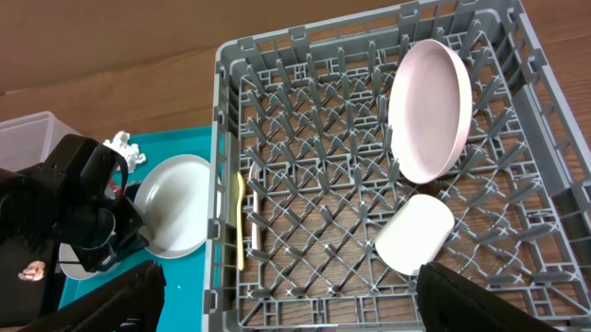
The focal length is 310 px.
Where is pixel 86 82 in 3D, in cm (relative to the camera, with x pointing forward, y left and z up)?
(75.6, 52.5, 21.0)

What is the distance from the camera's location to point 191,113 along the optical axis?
0.646 meters

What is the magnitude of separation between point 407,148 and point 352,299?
0.233 metres

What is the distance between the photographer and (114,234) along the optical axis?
42.2 centimetres

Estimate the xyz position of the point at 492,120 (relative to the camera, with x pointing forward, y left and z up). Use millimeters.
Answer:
(482, -307, 71)

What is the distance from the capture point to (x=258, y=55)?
22.87 inches

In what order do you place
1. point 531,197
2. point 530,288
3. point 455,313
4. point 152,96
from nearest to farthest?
point 455,313, point 530,288, point 531,197, point 152,96

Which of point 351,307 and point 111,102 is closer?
point 351,307

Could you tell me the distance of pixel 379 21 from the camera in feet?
1.800

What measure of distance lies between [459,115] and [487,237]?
0.205 meters

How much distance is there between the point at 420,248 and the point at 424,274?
0.312m

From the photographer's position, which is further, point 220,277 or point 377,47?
point 377,47

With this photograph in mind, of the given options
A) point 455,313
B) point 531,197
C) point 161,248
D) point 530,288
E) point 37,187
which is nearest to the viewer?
point 455,313

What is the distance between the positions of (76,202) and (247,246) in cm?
24.3

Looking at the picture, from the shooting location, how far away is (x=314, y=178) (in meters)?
0.519

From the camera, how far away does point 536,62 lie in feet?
1.412

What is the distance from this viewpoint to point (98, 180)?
0.389 meters

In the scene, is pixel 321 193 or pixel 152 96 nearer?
pixel 321 193

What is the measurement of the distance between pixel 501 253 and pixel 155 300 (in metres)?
0.460

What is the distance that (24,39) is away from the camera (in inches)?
26.27

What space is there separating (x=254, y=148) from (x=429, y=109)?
0.895ft

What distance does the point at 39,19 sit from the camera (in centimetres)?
62.2

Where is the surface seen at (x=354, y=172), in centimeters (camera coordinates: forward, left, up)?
(48.5, -9.3, -1.0)
